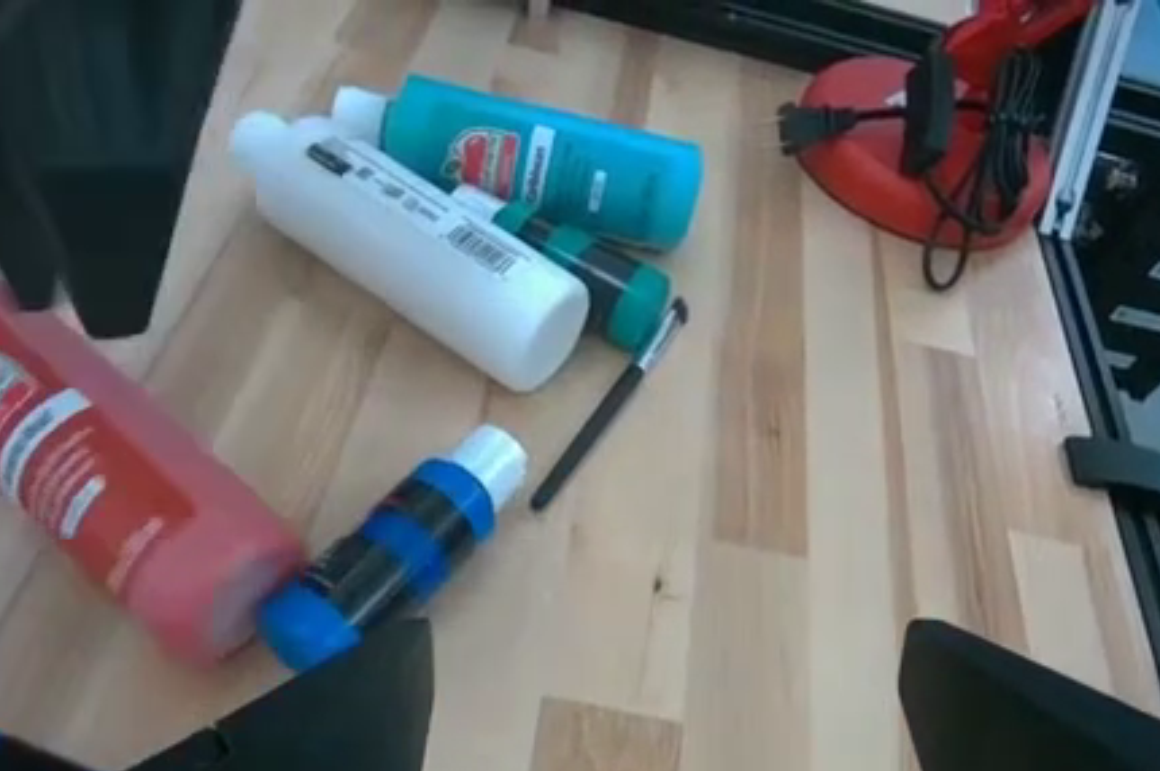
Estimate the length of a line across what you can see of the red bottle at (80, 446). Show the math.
Real size ≈ 4.6 cm
Edge pixels: (22, 507), (138, 386)
Size in pixels = √((138 − 22)² + (507 − 386)²) = 168 px
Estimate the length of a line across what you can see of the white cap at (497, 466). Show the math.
Real size ≈ 2.4 cm
Edge pixels: (469, 435), (516, 487)
Size in pixels = √((516 − 469)² + (487 − 435)²) = 70 px
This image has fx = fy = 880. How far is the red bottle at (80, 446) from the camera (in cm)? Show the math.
Distance from the camera = focal length × real size / size in pixels = 880 × 4.6 / 168 = 24.1 cm
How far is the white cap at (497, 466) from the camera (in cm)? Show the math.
Distance from the camera = focal length × real size / size in pixels = 880 × 2.4 / 70 = 30.2 cm
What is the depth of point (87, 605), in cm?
26.6
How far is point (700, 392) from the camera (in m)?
0.370
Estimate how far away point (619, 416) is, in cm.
35.3
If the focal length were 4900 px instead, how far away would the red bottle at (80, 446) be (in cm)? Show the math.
Distance from the camera = focal length × real size / size in pixels = 4900 × 4.6 / 168 = 134.2 cm
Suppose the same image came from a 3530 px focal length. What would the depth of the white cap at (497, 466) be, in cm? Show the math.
Distance from the camera = focal length × real size / size in pixels = 3530 × 2.4 / 70 = 121.0 cm
